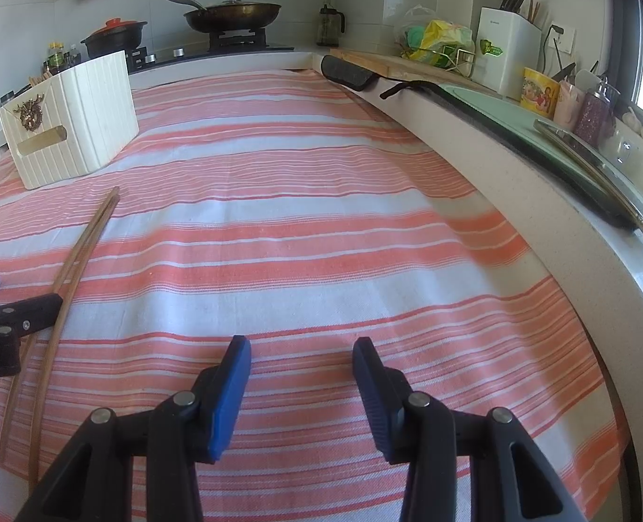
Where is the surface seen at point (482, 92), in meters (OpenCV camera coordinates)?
(0.250, -0.255, 0.334)

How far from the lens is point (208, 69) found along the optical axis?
556 mm

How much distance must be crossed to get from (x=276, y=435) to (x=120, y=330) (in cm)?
9.2

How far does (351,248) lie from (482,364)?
0.097 meters

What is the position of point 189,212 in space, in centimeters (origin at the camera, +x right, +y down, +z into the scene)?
(-9.0, -3.3, 18.2)

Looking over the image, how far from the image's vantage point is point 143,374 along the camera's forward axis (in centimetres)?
10.2

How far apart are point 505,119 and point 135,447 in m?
0.326

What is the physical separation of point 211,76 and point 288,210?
24.30 inches

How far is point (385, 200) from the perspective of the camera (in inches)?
8.19

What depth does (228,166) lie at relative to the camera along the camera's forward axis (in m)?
0.230

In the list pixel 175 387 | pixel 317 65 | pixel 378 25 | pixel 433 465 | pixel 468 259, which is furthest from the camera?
pixel 378 25

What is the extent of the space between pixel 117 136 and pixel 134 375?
291mm

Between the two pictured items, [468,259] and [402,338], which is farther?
[468,259]

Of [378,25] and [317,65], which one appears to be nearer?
[317,65]

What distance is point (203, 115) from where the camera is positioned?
0.324m

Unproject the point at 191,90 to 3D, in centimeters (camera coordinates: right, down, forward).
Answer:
(-25.0, -34.3, 46.1)

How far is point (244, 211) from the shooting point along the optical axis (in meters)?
0.186

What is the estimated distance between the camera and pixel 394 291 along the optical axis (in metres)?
0.147

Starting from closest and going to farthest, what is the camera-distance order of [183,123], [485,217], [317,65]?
[485,217] → [183,123] → [317,65]

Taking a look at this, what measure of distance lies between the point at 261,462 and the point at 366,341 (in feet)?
0.205

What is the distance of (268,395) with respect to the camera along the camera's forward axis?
106 mm

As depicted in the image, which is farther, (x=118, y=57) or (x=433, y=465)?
(x=118, y=57)

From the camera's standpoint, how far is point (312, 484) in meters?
0.082
